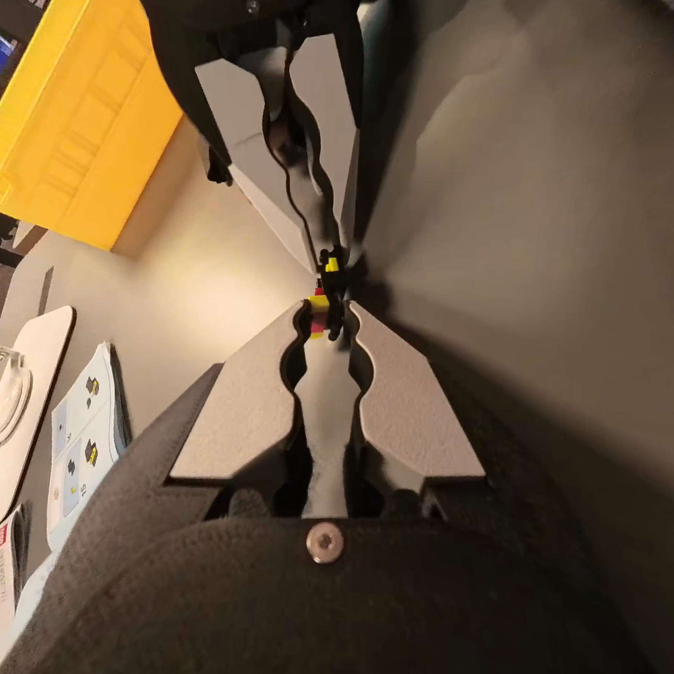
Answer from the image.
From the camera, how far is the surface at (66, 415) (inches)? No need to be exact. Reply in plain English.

Approximately 11 inches.

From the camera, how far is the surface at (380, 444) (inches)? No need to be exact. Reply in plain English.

Approximately 3 inches.

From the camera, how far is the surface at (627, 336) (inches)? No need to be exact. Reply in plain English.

Approximately 4 inches.

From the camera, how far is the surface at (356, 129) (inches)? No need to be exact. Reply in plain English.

Approximately 6 inches.

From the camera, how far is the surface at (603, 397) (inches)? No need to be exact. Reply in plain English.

Approximately 4 inches.

